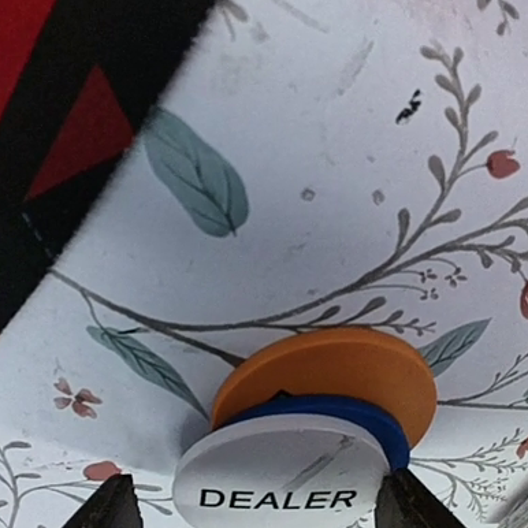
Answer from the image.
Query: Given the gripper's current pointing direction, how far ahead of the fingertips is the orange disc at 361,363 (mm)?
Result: 5
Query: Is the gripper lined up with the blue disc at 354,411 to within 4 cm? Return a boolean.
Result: true
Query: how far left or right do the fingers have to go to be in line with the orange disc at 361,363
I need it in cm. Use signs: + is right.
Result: 1.9
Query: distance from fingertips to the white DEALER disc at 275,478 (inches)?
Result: 0.4
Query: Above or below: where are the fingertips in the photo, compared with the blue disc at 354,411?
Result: below
